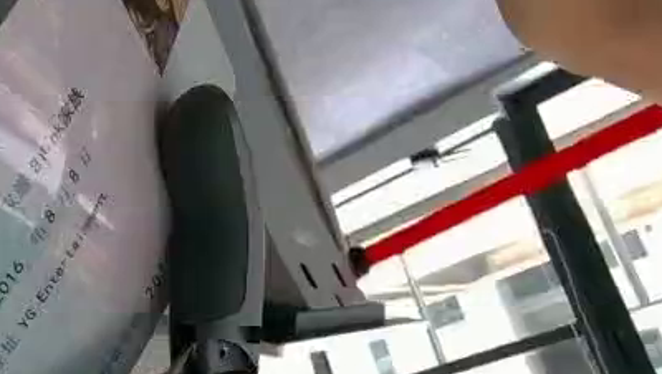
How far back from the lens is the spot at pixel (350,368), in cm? 386.2
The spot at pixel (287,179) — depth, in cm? 128.5
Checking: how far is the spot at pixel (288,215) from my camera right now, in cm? 122.3
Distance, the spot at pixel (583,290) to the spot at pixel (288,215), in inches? 87.3
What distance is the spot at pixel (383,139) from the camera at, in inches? 137.4
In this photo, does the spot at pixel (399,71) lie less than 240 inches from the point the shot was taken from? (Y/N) Y
